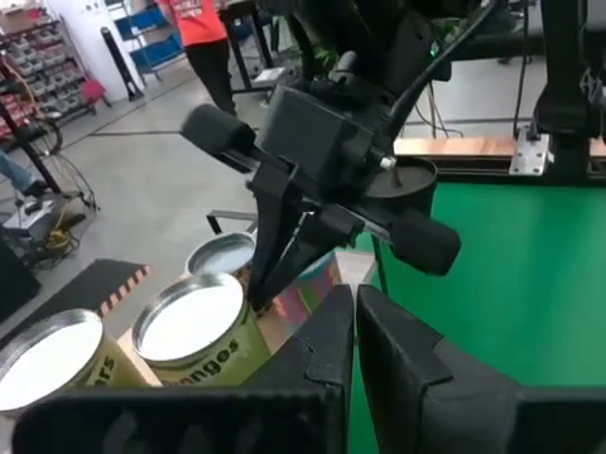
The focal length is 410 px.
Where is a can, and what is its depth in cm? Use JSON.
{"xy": [200, 342], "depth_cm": 21.0}
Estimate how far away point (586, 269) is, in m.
0.517
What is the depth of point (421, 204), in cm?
59.0
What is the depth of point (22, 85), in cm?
282.6
